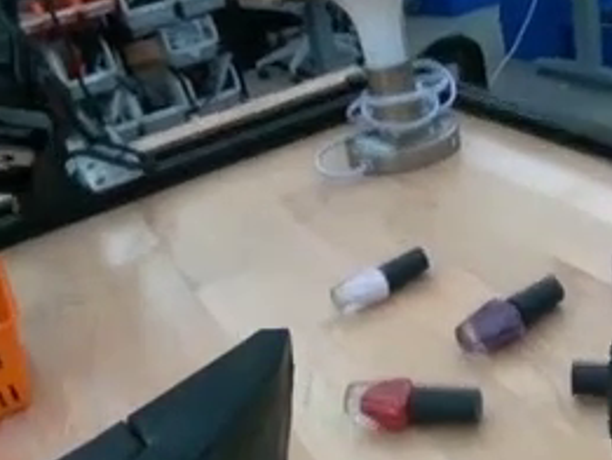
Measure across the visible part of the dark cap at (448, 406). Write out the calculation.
Actual span ~ 3.3 cm
Endpoints: (406, 406), (481, 406)
Span in the image = 481 - 406 = 75 px
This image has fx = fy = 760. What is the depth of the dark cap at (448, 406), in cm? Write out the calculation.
Depth = focal length * actual span / span in the image = 760 * 3.3 / 75 = 33.4 cm
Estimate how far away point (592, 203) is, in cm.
50.0
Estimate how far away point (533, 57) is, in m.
3.437
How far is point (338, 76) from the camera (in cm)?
87.5
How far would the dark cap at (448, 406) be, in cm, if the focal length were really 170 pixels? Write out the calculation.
Depth = focal length * actual span / span in the image = 170 * 3.3 / 75 = 7.5 cm
